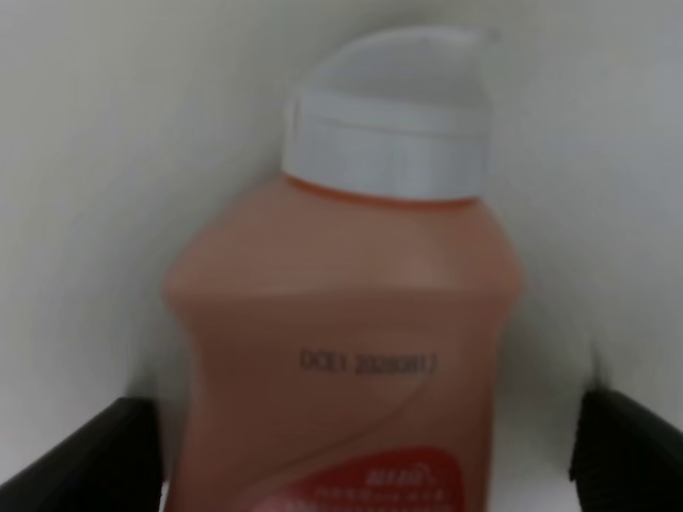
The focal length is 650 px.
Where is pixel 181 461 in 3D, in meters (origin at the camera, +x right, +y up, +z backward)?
(-0.025, -0.031, -0.099)

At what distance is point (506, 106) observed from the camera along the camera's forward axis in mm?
101

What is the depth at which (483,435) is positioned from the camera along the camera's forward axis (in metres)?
0.097

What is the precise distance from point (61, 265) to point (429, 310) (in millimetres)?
66

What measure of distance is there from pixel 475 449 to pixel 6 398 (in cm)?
8.6

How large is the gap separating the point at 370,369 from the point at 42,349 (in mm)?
66

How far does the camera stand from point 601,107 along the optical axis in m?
0.101

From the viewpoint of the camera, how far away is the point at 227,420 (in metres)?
0.091

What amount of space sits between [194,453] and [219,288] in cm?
2.6

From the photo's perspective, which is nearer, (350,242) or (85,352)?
(350,242)

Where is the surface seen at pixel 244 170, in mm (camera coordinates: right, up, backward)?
(-17, 15, -106)

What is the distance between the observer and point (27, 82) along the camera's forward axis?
104 mm

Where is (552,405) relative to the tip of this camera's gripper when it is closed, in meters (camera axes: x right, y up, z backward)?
(0.033, 0.004, 0.008)

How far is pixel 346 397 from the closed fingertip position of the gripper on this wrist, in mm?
40

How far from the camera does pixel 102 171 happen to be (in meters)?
0.107

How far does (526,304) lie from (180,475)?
0.204 ft

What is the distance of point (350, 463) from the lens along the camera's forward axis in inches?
3.45

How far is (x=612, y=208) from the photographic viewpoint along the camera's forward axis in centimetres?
10.5

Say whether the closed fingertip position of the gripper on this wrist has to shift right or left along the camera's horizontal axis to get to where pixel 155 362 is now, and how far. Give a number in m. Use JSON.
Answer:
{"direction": "left", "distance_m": 0.038}

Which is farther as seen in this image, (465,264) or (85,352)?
(85,352)

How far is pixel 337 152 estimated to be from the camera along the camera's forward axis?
3.57 inches

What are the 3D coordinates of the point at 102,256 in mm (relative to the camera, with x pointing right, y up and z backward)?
(-42, 1, -112)

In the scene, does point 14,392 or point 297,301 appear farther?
point 14,392
